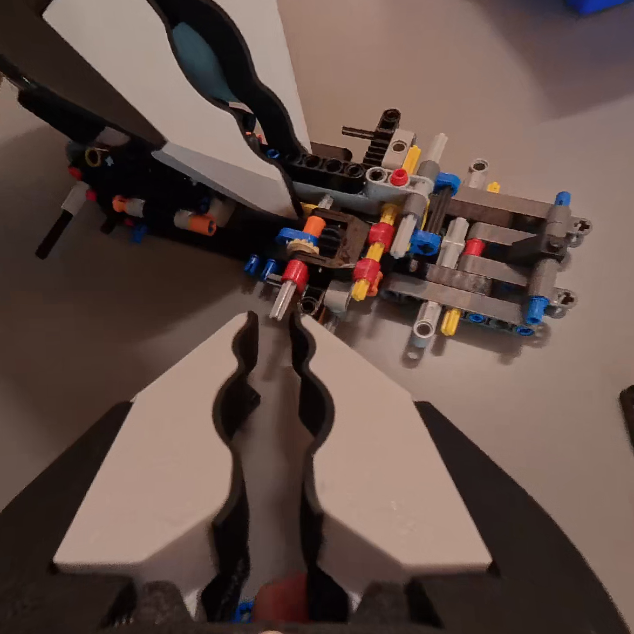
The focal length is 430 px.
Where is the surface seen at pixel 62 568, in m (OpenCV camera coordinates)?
(-0.037, 0.036, 0.056)

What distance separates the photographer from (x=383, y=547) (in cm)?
6.4

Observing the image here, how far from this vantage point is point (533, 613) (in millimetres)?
57

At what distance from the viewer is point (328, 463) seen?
0.255ft

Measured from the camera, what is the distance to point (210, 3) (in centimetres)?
13.8

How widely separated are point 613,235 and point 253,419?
15.7 centimetres

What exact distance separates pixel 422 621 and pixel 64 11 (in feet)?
0.50

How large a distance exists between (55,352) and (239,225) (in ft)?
0.32

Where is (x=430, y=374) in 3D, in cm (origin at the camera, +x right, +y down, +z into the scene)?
(4.1, 2.2, 16.5)

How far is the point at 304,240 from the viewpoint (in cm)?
15.9

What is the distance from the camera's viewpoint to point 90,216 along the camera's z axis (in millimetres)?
207

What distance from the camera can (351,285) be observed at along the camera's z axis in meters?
0.16

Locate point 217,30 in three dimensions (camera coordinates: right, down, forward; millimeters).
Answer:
(-33, -91, 148)

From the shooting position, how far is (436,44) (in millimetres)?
236

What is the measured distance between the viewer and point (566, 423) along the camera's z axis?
0.509 feet
